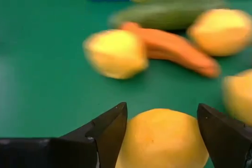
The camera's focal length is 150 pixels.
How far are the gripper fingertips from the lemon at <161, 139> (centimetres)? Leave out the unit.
2.1
